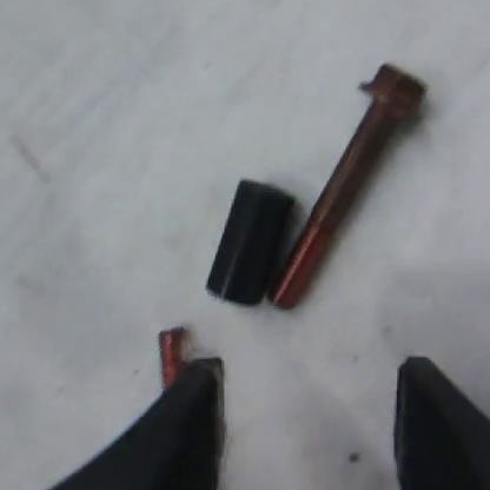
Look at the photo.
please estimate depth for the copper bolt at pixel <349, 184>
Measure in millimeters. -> 163 mm.
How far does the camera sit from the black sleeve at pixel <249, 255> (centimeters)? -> 16.7 cm.
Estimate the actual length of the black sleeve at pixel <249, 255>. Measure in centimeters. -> 3.6 cm.
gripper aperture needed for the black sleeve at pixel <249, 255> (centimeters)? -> 1.9 cm.
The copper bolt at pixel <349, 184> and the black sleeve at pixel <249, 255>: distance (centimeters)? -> 3.5 cm.
